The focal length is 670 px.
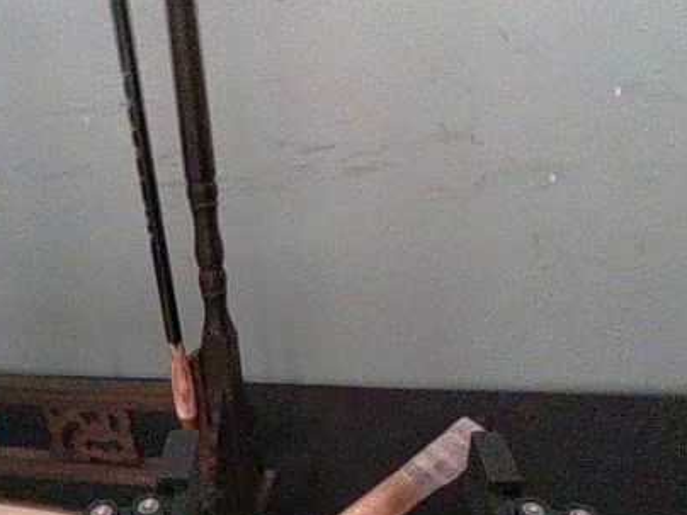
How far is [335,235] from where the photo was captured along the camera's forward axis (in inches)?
18.37

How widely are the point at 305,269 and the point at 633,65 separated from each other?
0.805ft

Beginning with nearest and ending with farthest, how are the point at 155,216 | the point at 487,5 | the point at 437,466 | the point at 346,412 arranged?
the point at 437,466, the point at 155,216, the point at 487,5, the point at 346,412

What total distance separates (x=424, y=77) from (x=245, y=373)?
0.260 m

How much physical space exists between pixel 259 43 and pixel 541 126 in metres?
0.185

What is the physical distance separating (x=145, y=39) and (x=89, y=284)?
197 millimetres

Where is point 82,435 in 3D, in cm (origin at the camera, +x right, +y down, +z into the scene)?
(-13.4, 9.2, 33.7)

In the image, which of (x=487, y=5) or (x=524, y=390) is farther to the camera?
(x=524, y=390)

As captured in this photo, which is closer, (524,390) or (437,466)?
(437,466)

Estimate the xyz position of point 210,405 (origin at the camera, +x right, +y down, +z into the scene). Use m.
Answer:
(-0.062, 0.068, 0.307)

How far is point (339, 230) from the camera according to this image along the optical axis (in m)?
0.465

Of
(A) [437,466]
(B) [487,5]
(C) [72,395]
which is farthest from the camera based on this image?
(B) [487,5]

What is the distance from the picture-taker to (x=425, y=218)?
45.2 cm

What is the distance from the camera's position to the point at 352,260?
1.549 ft

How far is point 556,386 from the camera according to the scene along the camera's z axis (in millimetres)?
485

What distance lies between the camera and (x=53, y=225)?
49.9 cm

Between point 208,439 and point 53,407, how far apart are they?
9.0cm

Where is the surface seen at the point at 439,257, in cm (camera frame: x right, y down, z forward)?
(6.5, 0.0, 46.1)

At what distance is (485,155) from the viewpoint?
1.411 feet

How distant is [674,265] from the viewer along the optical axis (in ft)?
1.444

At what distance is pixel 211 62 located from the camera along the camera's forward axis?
43.2 centimetres

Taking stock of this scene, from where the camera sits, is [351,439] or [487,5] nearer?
[487,5]

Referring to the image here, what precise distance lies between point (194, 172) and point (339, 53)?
18.3cm
